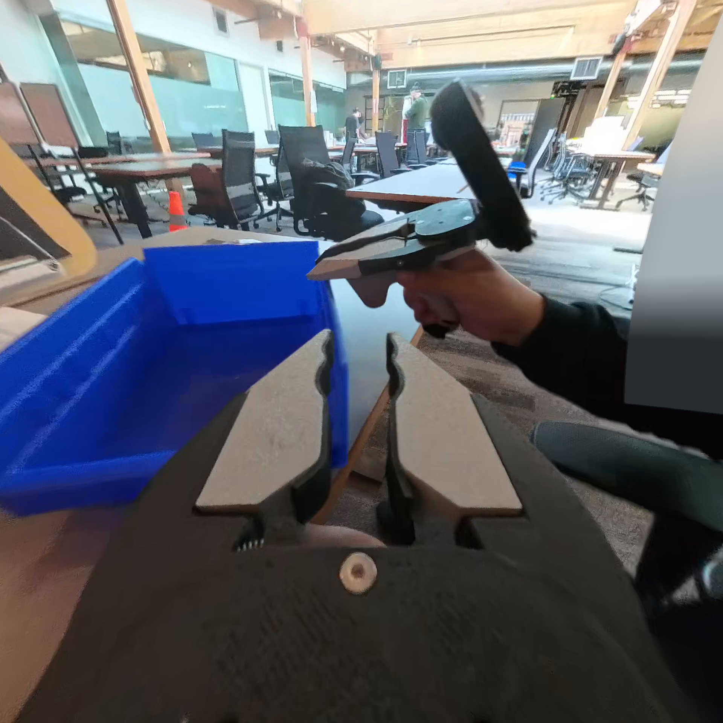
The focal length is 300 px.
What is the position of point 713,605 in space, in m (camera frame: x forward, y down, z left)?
(0.194, 0.156, -0.226)

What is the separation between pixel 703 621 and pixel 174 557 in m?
0.303

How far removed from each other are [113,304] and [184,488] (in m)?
0.326

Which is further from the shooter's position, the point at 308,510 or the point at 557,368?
the point at 557,368

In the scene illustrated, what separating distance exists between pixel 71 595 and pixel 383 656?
236 millimetres

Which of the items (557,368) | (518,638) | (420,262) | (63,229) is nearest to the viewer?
(518,638)

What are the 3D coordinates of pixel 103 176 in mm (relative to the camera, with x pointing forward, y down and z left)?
(2494, -1525, 2123)

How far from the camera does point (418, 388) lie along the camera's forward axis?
0.314 feet

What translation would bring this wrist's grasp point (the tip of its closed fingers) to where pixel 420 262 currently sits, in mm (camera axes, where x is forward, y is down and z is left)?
(88, -63, -47)

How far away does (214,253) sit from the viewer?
0.375 meters

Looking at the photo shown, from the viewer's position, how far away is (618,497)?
299mm

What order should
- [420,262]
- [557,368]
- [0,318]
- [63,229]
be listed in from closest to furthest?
1. [420,262]
2. [557,368]
3. [63,229]
4. [0,318]

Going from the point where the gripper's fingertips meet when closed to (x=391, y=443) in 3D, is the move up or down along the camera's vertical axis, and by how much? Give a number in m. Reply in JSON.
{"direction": "down", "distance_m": 0.036}

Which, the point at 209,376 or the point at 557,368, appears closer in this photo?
the point at 557,368

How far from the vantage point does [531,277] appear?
2576 millimetres

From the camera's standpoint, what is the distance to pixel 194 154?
12.821ft

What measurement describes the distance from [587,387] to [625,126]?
23.536 ft

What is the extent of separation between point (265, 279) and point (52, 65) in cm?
687.6

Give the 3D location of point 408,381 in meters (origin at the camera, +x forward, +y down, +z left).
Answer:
(0.099, 0.007, -0.015)

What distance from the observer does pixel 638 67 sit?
496.0cm

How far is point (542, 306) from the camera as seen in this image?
259 mm

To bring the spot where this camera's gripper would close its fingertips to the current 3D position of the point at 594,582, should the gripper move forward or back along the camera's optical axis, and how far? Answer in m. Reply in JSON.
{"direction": "back", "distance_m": 0.100}

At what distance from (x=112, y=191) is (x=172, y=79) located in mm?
2665

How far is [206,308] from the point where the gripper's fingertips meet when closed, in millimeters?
338

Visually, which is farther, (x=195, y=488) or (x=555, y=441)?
(x=555, y=441)

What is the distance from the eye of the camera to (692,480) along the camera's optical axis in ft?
0.983

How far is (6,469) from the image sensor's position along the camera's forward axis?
0.180 metres
